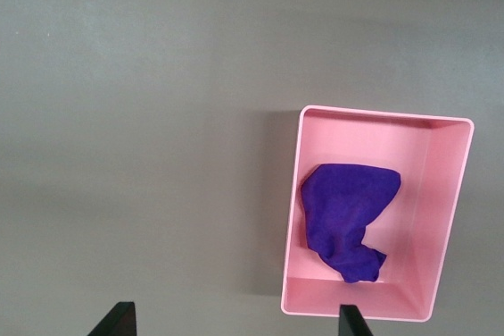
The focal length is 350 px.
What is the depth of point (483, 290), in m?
0.641
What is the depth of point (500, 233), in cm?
61.2
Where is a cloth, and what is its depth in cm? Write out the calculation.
Location: (343, 197)
Opposite edges: (334, 268), (354, 165)
Apparent span = √((354 − 334)² + (268 − 165)²) = 105 px
Actual span ≈ 17.7 cm
Distance = focal length × actual span ÷ apparent span = 350 × 17.7 ÷ 105 = 59.0 cm
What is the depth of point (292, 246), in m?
0.615
